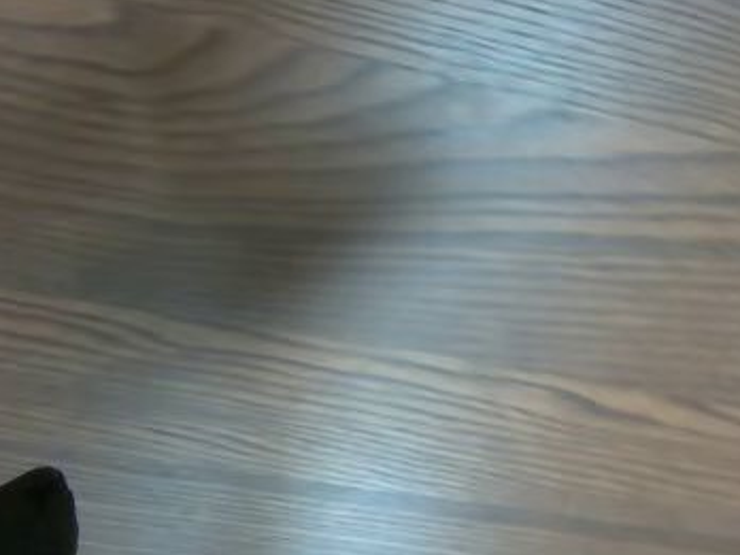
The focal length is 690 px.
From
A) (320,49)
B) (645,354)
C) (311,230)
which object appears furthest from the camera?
(645,354)

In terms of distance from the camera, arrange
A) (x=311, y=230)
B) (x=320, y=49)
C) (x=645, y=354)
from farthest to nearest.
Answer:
(x=645, y=354) > (x=311, y=230) > (x=320, y=49)

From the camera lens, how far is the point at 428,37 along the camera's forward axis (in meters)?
0.275

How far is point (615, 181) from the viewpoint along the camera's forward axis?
0.294 m

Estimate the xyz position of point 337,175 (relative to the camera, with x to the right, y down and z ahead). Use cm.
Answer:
(-1.3, -4.3, 29.0)

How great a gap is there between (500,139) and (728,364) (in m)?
0.159

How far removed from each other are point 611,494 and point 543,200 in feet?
0.513

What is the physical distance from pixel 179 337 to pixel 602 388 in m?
0.196

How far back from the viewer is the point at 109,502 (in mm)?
333

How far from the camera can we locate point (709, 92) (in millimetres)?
283

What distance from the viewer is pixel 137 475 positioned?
1.079ft

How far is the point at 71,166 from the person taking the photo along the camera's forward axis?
0.942ft

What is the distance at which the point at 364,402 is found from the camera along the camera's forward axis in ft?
1.054

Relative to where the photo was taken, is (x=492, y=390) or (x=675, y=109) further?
(x=492, y=390)

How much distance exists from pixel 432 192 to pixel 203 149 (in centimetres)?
9.6

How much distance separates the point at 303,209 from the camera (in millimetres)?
294

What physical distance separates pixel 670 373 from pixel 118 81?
10.84 inches

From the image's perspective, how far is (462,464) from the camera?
332 millimetres

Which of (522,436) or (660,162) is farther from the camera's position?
(522,436)

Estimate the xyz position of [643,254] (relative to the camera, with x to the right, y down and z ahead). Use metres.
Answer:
(0.124, -0.011, 0.303)

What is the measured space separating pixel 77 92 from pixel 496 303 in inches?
7.60

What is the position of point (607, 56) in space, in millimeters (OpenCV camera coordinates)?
(99, -92, 278)

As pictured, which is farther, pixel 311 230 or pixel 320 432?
pixel 320 432
